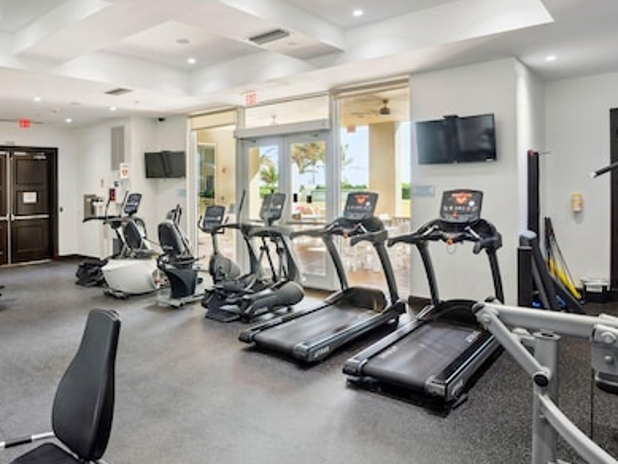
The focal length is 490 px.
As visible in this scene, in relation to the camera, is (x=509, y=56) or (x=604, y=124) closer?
(x=509, y=56)

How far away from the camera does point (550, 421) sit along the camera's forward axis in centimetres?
208

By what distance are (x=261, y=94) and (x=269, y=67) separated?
3.17 ft

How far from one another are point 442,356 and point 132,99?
5.95m

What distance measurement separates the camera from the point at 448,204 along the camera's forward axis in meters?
4.92

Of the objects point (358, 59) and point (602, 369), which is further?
point (358, 59)

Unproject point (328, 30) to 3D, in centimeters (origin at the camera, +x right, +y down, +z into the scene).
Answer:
(20, -230, 548)

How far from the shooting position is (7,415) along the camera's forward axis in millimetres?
3268

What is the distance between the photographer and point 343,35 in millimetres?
5775

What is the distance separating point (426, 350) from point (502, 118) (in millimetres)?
2954

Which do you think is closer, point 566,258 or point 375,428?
point 375,428

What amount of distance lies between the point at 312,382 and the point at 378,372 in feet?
1.83

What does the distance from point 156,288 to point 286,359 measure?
3196mm

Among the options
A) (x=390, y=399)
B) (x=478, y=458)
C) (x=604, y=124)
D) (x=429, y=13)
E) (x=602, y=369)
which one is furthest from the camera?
(x=604, y=124)

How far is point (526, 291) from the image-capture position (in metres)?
5.39

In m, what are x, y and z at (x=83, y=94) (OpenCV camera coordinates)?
(-3.41, -2.07, 6.85)

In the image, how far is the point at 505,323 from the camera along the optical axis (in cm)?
235

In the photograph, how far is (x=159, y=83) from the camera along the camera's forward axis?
695cm

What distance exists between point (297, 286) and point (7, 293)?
4540 millimetres

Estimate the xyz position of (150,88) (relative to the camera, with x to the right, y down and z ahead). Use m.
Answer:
(-2.35, -2.12, 6.82)

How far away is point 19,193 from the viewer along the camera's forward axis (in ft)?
31.1

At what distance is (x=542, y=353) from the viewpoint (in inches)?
86.1

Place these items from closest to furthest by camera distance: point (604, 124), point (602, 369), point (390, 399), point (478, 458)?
point (602, 369), point (478, 458), point (390, 399), point (604, 124)
